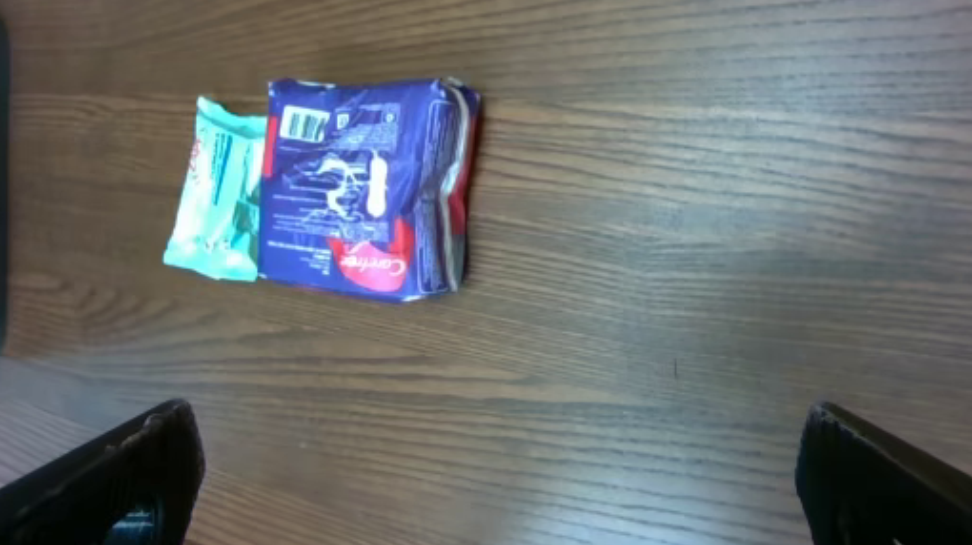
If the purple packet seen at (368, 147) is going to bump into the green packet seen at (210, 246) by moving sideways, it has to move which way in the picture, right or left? left
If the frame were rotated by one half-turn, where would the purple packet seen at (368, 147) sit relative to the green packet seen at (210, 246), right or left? left
